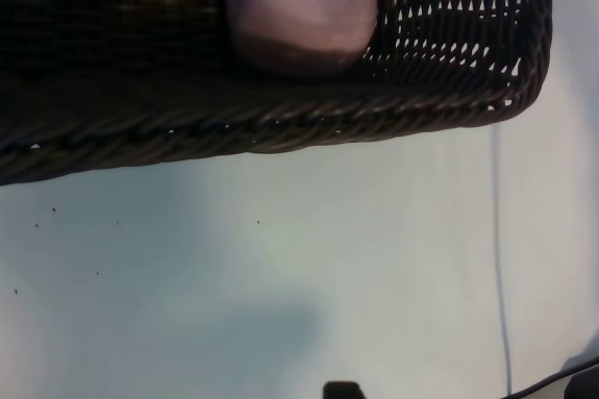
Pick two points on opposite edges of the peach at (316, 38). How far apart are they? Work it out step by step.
Physical span ~ 7.8 cm
Edge pixels: (231, 38), (370, 38)
Span in pixels = 370 - 231 = 139 px
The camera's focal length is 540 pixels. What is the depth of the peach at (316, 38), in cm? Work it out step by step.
Depth = focal length * physical span / span in pixels = 540 * 7.8 / 139 = 30.3 cm
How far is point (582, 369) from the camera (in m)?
0.517
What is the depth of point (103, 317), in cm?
28.7
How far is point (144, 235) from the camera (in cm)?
29.0
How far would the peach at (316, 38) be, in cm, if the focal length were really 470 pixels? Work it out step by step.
Depth = focal length * physical span / span in pixels = 470 * 7.8 / 139 = 26.4 cm
